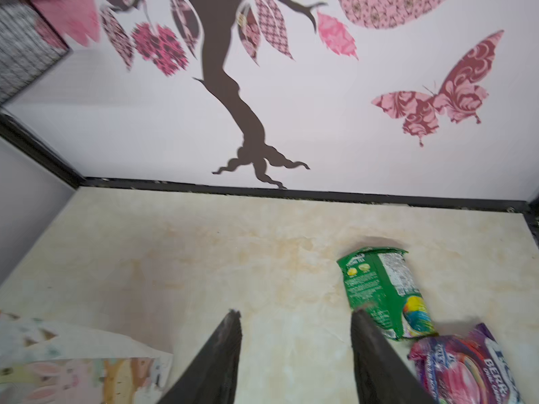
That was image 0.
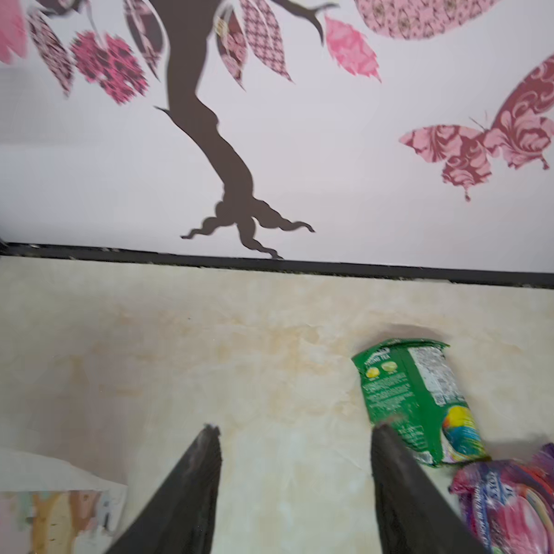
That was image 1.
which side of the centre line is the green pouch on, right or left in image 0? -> Right
